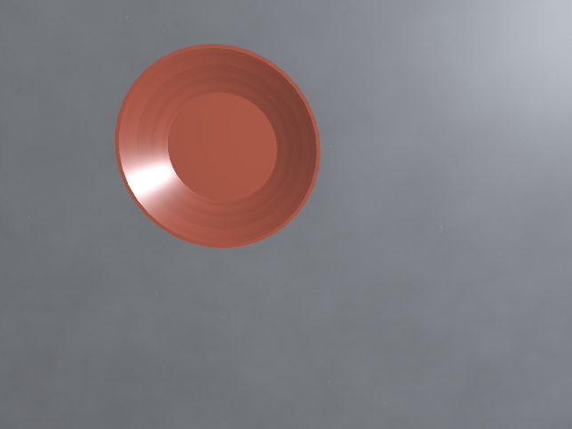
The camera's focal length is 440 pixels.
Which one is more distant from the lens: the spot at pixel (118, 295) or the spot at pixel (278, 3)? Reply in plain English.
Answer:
The farther one is the spot at pixel (118, 295).
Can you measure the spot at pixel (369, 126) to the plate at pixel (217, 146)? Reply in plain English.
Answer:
I'd say 0.127 metres.
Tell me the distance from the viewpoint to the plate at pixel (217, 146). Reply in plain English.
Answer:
Close to 0.369 metres.
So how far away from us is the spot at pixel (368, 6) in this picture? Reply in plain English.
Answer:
Estimated at 0.342 metres.
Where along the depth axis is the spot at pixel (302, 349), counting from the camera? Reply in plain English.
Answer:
Approximately 0.425 metres.
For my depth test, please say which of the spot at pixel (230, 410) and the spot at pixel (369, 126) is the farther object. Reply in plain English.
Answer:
My answer is the spot at pixel (230, 410).
